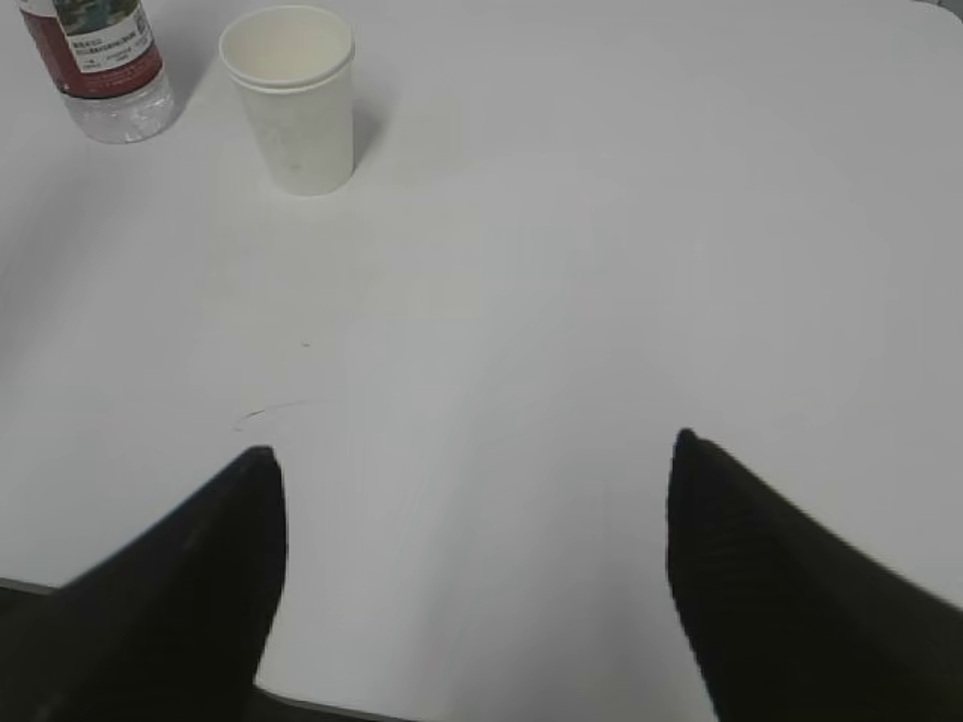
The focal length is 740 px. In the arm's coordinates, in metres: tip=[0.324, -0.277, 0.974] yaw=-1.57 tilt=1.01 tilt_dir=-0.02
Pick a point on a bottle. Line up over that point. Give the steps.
Bottle: pixel (95, 44)
Spot straight below the gripper: (452, 690)
Error right in the image: about -0.204 m
Error up in the image: about 0.328 m
Image right, in the arm's axes = (cos(yaw), sin(yaw)) = (cos(-1.57), sin(-1.57)) = (0.001, -1.000)
Image up, in the arm's axes = (-sin(yaw), cos(yaw)) = (1.000, 0.001)
Move = error right * image right + error up * image up = -0.204 * (0.001, -1.000) + 0.328 * (1.000, 0.001) = (0.328, 0.204) m
New position = tip + move = (0.324, -0.277) + (0.328, 0.204) = (0.652, -0.073) m
Length of the move = sqrt(0.328^2 + 0.204^2) = 0.386 m
Lined up before the move (within 0.02 m)? 0.386 >= 0.02, so no
